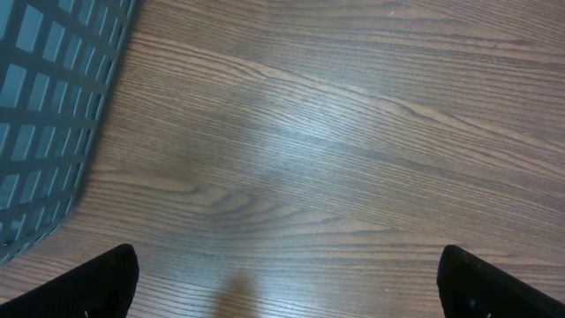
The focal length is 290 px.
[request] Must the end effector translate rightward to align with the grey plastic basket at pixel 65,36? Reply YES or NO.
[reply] NO
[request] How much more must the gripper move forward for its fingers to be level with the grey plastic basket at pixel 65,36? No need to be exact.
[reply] About 15 centimeters, forward only.
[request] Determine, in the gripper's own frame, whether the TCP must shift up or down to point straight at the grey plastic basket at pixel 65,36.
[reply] It's up in the gripper's frame.
